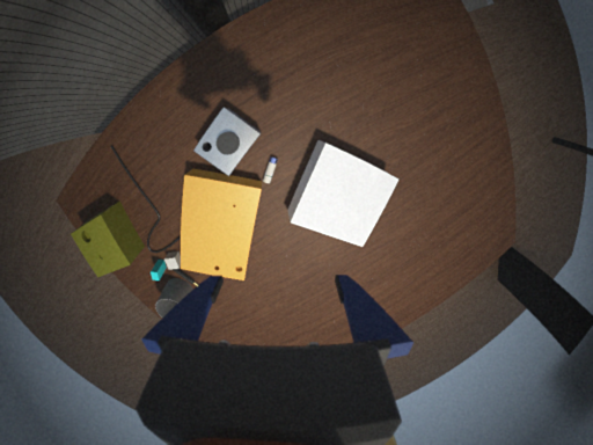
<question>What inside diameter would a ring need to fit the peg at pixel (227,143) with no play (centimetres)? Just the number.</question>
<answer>3.8</answer>
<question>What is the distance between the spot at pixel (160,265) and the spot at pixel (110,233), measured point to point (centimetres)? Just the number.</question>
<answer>14.1</answer>
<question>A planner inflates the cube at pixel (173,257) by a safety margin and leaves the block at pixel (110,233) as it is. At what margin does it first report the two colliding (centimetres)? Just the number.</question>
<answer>6.3</answer>
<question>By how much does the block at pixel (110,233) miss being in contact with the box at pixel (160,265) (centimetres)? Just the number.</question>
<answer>4.5</answer>
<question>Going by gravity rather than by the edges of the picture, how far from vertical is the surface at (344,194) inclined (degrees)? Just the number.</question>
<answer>90</answer>
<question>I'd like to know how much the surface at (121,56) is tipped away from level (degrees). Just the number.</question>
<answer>90</answer>
